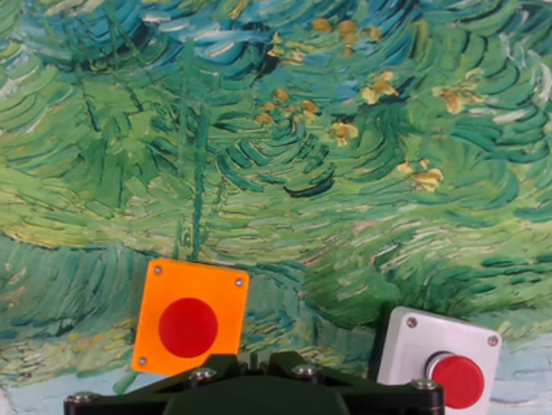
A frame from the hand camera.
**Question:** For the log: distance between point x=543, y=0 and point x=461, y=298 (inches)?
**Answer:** About 10.1 inches, straight-line.

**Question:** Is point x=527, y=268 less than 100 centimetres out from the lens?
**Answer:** yes

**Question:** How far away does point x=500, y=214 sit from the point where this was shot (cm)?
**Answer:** It's roughly 49.0 centimetres from the lens.

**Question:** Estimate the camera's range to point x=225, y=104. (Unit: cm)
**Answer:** That's 48.2 centimetres.

